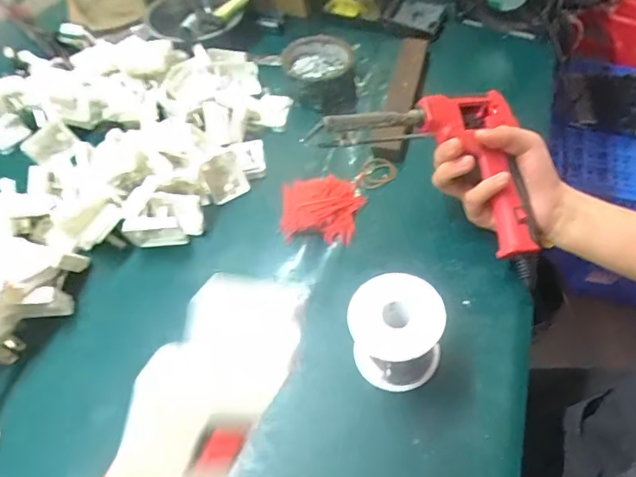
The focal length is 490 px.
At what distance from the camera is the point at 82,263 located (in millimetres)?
460

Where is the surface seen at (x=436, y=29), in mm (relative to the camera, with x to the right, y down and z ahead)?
(158, -276, 634)

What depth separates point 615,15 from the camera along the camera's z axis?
109.5cm

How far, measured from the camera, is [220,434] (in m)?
0.157

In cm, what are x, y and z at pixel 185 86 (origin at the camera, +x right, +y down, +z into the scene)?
(-14.2, -16.3, 53.8)

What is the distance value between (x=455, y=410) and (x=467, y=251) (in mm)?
144

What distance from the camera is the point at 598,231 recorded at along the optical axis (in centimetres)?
40.4

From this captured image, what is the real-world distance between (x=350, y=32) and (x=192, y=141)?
254 millimetres

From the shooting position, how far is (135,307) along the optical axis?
1.458ft

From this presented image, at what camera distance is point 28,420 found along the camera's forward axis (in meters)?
0.399

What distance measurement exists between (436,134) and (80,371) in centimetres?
35.7

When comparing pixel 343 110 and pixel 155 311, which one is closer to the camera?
pixel 155 311

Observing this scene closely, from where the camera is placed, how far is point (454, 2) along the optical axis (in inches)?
25.44

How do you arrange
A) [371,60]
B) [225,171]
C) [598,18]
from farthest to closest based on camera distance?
1. [598,18]
2. [371,60]
3. [225,171]

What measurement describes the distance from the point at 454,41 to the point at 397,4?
93 mm

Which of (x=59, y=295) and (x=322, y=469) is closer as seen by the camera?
(x=322, y=469)

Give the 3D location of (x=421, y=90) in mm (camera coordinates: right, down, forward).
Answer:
(127, -181, 586)

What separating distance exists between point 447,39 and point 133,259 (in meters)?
0.467

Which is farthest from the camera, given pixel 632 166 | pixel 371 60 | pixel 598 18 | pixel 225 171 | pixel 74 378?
pixel 598 18

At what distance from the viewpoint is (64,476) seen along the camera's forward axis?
37.7 centimetres

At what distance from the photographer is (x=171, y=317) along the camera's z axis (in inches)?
17.38

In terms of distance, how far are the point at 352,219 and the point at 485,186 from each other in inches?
5.08
